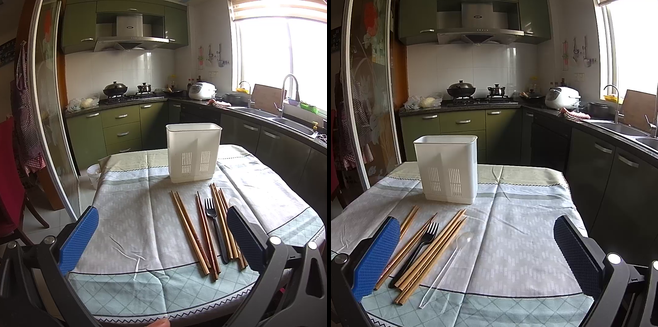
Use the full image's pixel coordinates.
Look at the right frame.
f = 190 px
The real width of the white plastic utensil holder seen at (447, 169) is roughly 14.4 centimetres.
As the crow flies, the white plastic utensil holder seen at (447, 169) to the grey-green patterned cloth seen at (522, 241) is 22.5 centimetres.
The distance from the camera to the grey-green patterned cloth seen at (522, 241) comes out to 33.5 centimetres.
